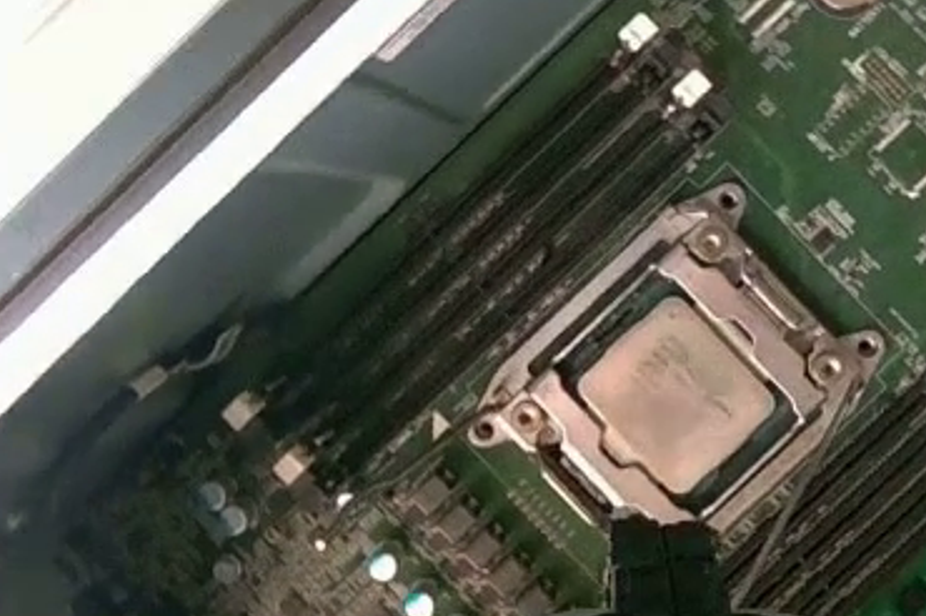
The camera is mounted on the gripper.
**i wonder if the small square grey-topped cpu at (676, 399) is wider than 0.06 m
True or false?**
false

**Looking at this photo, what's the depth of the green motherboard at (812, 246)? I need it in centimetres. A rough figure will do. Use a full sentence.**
Measured from the camera, the green motherboard at (812, 246) is 28 cm away.

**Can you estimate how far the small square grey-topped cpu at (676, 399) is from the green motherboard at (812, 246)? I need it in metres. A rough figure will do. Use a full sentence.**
The direct distance between the green motherboard at (812, 246) and the small square grey-topped cpu at (676, 399) works out to 0.06 m.

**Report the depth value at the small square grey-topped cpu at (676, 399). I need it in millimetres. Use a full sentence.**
The small square grey-topped cpu at (676, 399) sits 269 mm from the camera.

